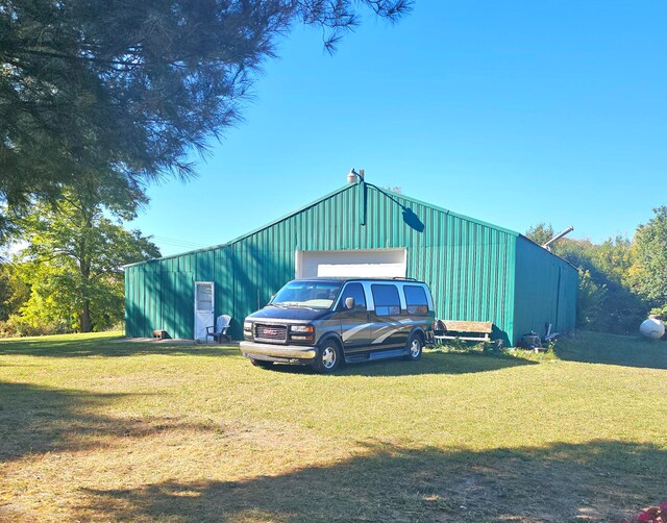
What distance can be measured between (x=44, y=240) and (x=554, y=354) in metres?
28.0

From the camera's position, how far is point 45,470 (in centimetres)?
480

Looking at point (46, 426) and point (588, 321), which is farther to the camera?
point (588, 321)

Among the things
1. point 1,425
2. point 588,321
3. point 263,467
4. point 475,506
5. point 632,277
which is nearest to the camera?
point 475,506

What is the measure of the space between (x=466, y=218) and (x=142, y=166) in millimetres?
11360

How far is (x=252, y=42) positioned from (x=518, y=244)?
1153cm

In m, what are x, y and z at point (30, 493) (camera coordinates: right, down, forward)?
(-2.49, 1.91, 4.23)

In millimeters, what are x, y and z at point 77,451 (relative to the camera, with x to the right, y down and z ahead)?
(-2667, 1983, 5355)

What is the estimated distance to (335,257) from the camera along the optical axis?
17906 mm

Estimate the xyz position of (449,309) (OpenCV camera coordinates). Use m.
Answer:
(3.58, 1.49, 15.84)

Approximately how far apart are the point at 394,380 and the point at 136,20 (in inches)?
294

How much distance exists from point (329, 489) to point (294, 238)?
552 inches

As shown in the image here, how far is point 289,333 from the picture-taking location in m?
10.4

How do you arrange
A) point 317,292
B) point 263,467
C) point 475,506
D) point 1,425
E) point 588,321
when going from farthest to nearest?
point 588,321 → point 317,292 → point 1,425 → point 263,467 → point 475,506

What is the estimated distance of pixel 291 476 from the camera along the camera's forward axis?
4.68 meters

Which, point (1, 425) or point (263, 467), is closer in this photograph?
point (263, 467)

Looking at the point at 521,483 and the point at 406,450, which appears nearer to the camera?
the point at 521,483

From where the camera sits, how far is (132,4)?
4.77m

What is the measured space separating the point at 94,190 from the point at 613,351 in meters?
18.7

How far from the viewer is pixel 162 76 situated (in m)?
5.26

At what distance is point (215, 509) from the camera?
3.90m

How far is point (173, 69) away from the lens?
5301 millimetres

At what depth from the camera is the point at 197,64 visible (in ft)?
17.7
